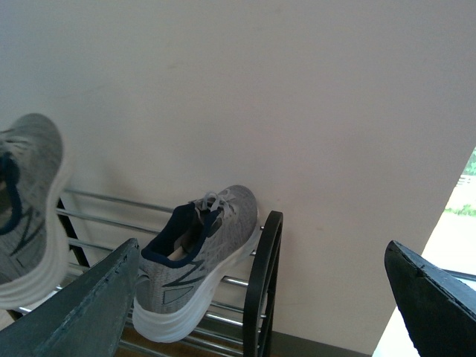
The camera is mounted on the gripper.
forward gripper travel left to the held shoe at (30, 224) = 0.18 metres.
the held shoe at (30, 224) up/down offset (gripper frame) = Down 0.13 metres.
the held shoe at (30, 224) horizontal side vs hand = Left.
